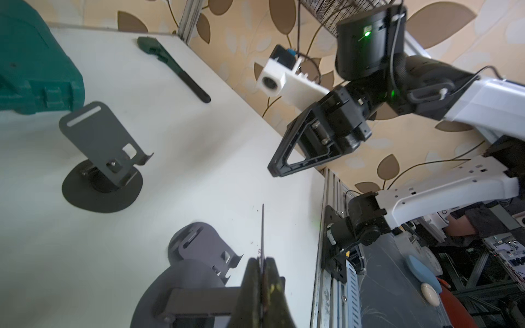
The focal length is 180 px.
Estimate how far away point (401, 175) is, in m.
0.67
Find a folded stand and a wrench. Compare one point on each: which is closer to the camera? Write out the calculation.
Folded stand: at (201, 246), depth ≈ 27.0 cm
Wrench: at (170, 64), depth ≈ 50.0 cm
Depths: 27.0 < 50.0
Answer: folded stand
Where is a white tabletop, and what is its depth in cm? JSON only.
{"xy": [212, 127], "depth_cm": 46.6}
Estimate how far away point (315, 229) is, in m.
0.47
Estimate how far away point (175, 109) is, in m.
0.43
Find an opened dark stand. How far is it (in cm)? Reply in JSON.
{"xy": [99, 135], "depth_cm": 20.7}
